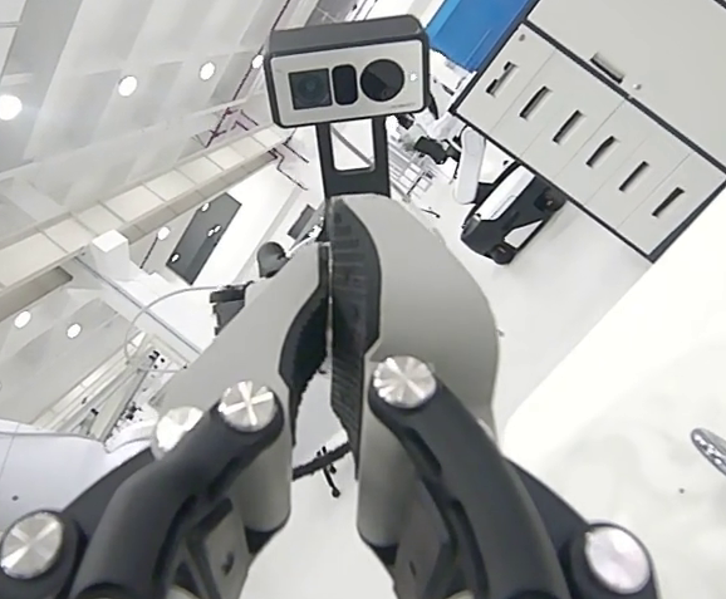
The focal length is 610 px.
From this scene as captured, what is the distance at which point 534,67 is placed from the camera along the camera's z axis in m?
1.816

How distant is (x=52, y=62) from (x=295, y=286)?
4607mm

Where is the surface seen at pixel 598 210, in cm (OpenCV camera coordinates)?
(77.0, -29.3, 201.2)

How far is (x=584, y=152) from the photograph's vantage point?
192.0 cm

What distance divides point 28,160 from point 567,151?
4.002 meters

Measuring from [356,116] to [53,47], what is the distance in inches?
175.32

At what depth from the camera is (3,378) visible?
4.855 metres

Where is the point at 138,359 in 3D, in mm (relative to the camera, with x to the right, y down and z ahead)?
(-1957, 540, 5334)

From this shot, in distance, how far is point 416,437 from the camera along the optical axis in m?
0.084

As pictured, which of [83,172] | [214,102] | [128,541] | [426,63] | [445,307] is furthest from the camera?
[214,102]

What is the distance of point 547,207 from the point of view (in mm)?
3457

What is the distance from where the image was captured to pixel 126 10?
422.5cm

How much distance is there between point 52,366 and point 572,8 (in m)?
4.954

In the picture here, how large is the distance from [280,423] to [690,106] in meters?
2.005

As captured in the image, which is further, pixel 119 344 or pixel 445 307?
pixel 119 344

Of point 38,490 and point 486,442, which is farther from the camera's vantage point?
point 38,490

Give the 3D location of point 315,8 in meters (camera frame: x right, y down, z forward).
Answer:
(-0.395, -2.851, 5.663)

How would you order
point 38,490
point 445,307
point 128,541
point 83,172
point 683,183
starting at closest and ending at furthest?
point 128,541 < point 445,307 < point 38,490 < point 683,183 < point 83,172

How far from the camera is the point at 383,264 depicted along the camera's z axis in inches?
4.08

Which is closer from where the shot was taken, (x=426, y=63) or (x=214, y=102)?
(x=426, y=63)

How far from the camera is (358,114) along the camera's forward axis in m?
0.238

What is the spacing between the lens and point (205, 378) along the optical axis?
96 mm

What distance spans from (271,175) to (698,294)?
5.360 meters
